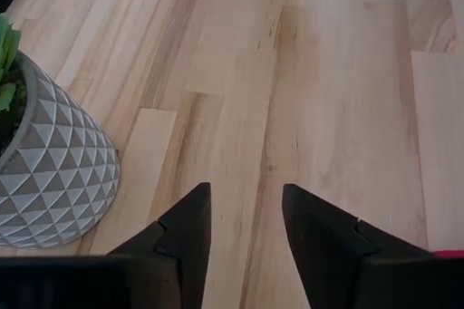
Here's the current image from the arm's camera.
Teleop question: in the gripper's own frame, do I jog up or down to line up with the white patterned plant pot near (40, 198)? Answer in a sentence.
Go down.
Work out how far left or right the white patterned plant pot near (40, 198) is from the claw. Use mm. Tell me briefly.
Best guess: 129 mm to the left.
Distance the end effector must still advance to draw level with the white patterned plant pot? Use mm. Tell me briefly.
Still 72 mm.
